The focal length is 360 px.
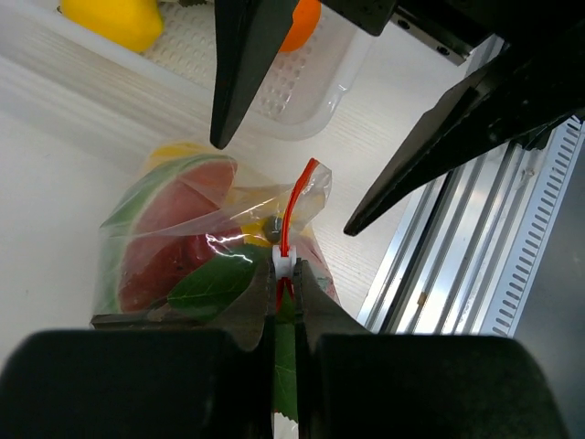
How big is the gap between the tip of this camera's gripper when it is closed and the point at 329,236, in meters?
0.234

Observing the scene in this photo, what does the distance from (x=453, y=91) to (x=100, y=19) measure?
32.2cm

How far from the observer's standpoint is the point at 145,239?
0.190m

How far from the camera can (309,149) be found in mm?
389

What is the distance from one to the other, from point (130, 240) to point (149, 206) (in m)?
0.024

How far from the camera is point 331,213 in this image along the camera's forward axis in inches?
15.10

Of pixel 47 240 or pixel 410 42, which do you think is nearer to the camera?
pixel 47 240

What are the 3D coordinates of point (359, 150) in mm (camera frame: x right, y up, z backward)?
(74, 81, -398)

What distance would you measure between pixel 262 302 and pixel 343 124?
1.097 ft

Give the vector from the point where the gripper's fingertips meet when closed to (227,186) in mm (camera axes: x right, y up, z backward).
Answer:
(-39, 42, -72)

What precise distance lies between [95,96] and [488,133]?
0.380 meters

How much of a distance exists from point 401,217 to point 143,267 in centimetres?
29.3

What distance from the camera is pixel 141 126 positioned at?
0.365 metres

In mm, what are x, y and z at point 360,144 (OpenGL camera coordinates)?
(75, 87, -399)

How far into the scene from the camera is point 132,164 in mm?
358

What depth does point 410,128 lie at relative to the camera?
0.411m

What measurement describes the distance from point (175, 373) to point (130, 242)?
17.1 cm

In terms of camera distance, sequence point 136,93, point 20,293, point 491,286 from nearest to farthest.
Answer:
1. point 20,293
2. point 136,93
3. point 491,286

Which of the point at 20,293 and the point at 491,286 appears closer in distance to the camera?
the point at 20,293

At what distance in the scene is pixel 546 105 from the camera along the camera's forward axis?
9.1cm

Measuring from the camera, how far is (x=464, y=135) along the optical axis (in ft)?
0.366

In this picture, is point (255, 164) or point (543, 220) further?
point (543, 220)

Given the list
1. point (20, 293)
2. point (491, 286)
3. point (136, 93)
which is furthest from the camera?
point (491, 286)

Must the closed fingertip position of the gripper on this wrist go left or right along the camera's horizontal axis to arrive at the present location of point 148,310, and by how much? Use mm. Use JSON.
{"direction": "left", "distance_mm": 64}

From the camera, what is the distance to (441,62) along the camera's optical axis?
1.407ft

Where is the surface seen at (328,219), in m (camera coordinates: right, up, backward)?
(0.037, 0.004, -0.382)

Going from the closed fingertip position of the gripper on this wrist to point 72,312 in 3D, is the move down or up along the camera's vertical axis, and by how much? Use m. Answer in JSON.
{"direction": "down", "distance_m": 0.065}
